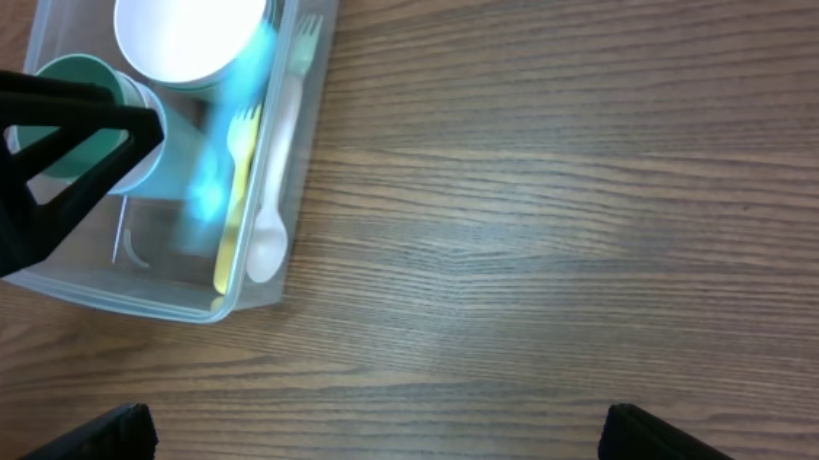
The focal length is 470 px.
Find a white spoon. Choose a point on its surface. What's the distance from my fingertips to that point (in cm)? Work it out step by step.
Where the fingertips would meet: pixel (369, 432), depth ≈ 9.5 cm
White spoon: pixel (269, 232), depth ≈ 29.3 cm
Forward = object depth - fingertip depth = 29.3 - 9.5 = 19.8 cm
Right of the fingertips ≈ -6.3 cm
Down from the fingertips ≈ -5.1 cm
Straight-line distance = √(forward² + right² + down²) = √(19.8² + (-6.3)² + (-5.1)²) = 21.4 cm
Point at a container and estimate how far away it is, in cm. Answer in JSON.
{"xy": [121, 269], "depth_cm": 39.7}
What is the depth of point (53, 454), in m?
0.070
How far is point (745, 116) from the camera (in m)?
0.305
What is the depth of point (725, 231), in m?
0.301
